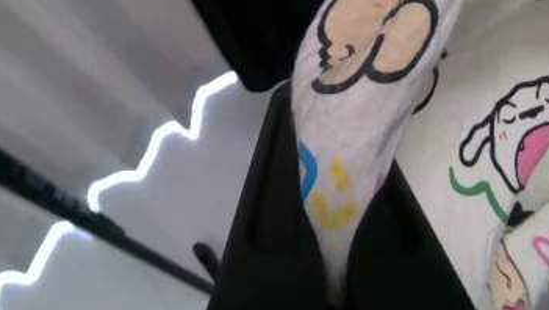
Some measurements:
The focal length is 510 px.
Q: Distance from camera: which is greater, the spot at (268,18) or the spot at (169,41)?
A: Comparing the spot at (169,41) and the spot at (268,18), the more distant object is the spot at (169,41).
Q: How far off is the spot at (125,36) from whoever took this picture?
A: The camera is separated from the spot at (125,36) by 1.27m.
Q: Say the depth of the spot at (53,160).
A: Along the camera's viewing axis, the spot at (53,160) is 1.35m out.
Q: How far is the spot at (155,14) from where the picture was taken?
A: The camera is separated from the spot at (155,14) by 1.30m.
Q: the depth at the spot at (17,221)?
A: Along the camera's viewing axis, the spot at (17,221) is 1.38m out.
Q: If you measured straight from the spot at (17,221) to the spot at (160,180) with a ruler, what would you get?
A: The direct distance between the spot at (17,221) and the spot at (160,180) works out to 0.39m.
